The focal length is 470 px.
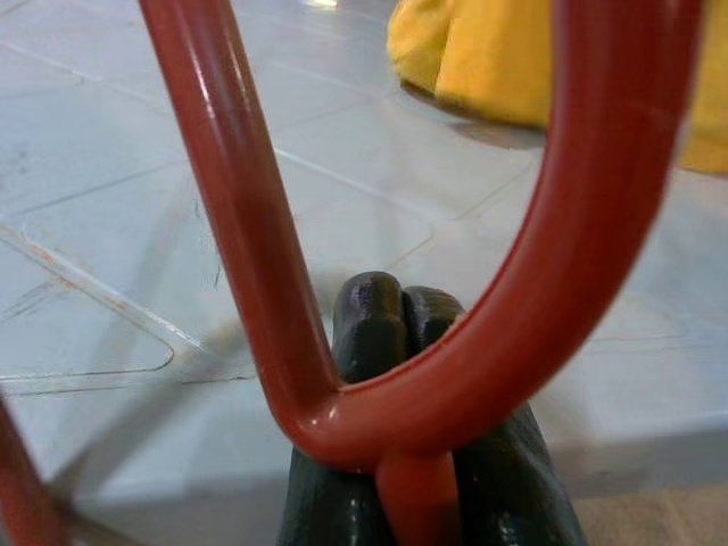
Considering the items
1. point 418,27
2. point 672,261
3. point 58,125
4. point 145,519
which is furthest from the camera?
point 418,27

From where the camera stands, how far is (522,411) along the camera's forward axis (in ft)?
0.231

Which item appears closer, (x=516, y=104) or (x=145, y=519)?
(x=145, y=519)

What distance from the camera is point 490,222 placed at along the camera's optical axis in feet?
0.664

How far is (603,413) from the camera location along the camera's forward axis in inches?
4.79

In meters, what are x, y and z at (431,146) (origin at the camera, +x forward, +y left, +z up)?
(0.261, -0.035, 0.072)

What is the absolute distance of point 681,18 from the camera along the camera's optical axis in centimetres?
4.7

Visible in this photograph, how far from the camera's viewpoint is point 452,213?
205 millimetres

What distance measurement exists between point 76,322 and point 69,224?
0.199ft

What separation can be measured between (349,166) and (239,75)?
0.175 metres

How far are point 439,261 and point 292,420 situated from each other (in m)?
0.124

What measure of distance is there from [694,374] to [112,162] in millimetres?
239

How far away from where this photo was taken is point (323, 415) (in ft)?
0.197

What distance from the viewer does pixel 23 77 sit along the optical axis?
0.928ft

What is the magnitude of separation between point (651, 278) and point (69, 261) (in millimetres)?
209

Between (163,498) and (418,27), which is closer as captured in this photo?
(163,498)

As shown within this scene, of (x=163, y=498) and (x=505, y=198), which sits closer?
(x=163, y=498)

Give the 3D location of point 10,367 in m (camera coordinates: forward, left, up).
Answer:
(0.108, 0.084, -0.022)

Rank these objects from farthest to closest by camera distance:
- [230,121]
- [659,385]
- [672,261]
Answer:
[672,261] → [659,385] → [230,121]

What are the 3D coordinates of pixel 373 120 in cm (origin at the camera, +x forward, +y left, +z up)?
(28.3, -0.3, 9.4)

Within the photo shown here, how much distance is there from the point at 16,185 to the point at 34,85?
13.1 cm

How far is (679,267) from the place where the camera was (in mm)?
185

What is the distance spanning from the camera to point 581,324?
0.176 feet
